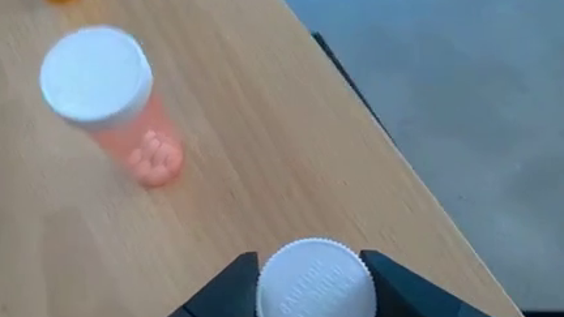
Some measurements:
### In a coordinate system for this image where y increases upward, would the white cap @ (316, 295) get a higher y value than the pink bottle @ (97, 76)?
No.

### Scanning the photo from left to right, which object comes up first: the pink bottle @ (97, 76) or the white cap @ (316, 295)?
The pink bottle.

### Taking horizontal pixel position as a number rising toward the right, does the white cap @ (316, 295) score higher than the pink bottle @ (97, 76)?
Yes.

